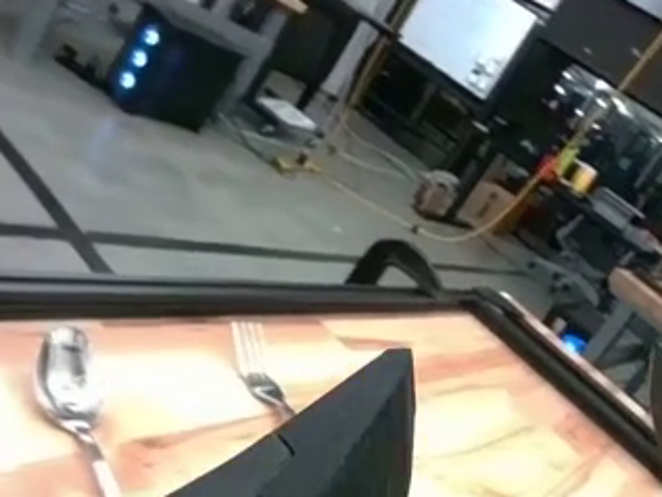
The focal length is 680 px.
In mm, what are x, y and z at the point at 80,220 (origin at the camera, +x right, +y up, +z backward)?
(-810, 92, -2457)

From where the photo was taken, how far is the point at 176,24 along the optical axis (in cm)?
348.5

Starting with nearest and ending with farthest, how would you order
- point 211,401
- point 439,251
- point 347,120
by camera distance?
point 211,401 < point 439,251 < point 347,120

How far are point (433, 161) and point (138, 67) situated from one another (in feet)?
8.76

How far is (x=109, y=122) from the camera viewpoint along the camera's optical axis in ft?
11.18

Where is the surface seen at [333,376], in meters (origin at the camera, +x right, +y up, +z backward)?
(0.004, -0.098, -0.524)

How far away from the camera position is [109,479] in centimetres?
33.8

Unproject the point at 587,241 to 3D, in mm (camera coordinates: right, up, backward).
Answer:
(1735, 50, -4354)

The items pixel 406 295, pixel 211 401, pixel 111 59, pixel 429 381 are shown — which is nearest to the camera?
pixel 211 401

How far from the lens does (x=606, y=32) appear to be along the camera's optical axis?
476.2cm

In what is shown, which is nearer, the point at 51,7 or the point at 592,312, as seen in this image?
the point at 592,312

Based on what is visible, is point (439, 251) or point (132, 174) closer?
point (132, 174)

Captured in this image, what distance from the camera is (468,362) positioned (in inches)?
27.11

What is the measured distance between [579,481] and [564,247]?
4.21 metres

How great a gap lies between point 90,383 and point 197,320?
12.7 centimetres

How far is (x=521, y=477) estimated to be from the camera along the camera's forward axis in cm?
53.4

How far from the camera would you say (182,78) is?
3666 mm

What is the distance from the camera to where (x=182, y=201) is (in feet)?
9.99

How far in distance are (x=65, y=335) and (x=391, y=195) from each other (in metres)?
4.73

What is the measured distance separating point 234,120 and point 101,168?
1595mm

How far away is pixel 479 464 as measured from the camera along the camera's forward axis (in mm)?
518

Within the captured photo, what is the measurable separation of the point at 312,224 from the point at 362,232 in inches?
17.95

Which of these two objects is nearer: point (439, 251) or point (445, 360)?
point (445, 360)
